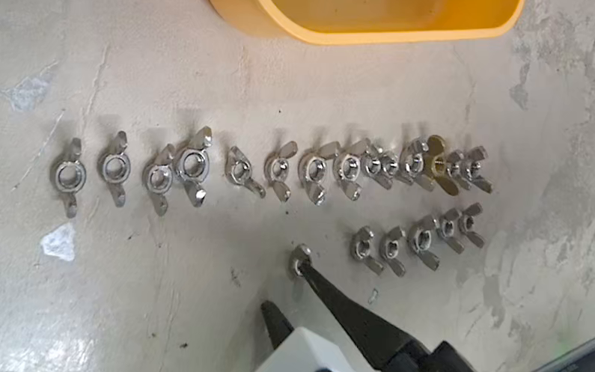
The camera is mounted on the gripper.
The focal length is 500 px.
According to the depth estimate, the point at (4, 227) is 22.6 cm from the camera.
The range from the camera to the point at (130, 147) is 26.0 cm.
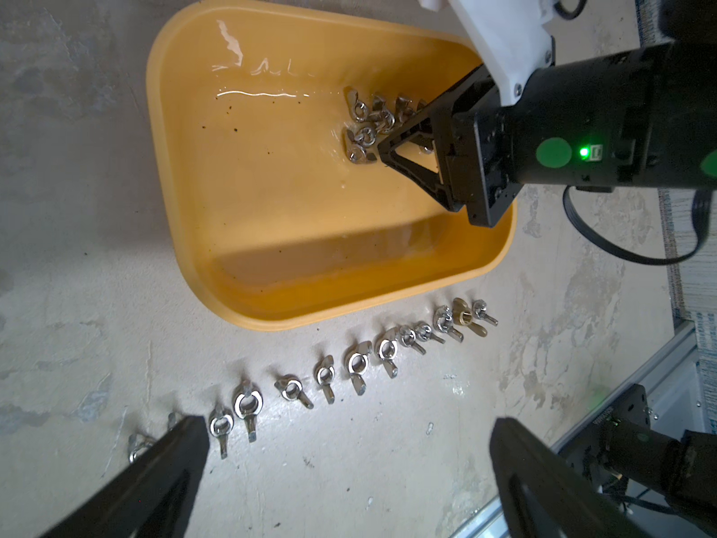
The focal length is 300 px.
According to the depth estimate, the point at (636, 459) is 37.8 cm from the camera.
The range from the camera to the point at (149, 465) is 7.0 cm.
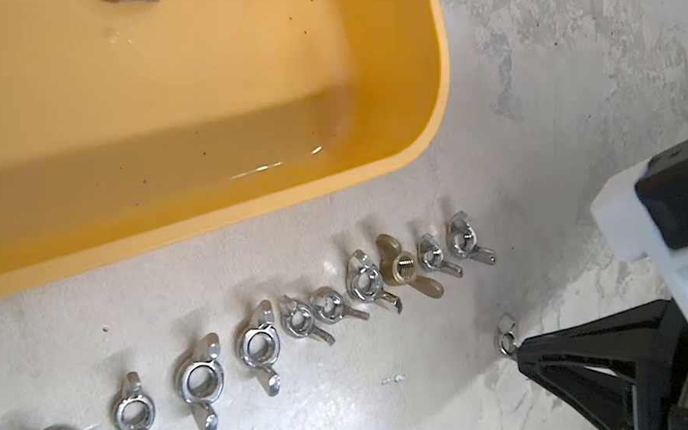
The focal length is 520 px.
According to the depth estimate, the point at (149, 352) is 21.8 cm from the camera.
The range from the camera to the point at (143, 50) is 23.2 cm.
